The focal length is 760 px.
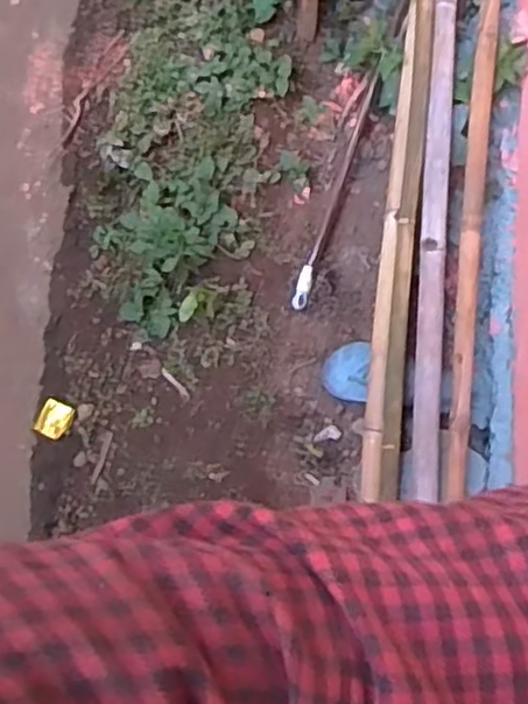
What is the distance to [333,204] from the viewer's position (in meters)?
1.475

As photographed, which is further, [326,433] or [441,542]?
[326,433]

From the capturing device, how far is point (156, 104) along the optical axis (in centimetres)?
151.0

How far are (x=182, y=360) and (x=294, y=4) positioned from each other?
75.6 cm

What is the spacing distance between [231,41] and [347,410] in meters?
0.785

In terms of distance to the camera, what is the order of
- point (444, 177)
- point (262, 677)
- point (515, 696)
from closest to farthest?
point (262, 677) → point (515, 696) → point (444, 177)

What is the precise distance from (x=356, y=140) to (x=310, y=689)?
4.640ft

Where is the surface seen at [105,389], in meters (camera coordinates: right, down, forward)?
(-0.295, 0.069, 1.432)

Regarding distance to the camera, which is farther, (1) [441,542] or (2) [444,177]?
(2) [444,177]

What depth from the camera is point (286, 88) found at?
4.942 ft

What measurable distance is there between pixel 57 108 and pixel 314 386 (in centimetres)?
78.0

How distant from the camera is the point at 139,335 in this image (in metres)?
1.444

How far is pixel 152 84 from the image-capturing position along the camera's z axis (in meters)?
1.523

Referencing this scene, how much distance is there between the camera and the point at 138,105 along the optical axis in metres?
1.516

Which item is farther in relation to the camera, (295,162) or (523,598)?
(295,162)

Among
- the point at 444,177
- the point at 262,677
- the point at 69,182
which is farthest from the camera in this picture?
the point at 69,182

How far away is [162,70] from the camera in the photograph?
1527 millimetres

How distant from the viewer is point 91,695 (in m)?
0.149

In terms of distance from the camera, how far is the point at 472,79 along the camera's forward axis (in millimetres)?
1373

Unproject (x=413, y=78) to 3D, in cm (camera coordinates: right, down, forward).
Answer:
(28.5, -52.1, 140.9)

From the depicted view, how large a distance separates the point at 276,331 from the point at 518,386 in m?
0.438

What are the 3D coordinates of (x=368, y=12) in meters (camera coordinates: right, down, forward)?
(0.219, -0.710, 1.534)

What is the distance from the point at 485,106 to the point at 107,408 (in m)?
0.887
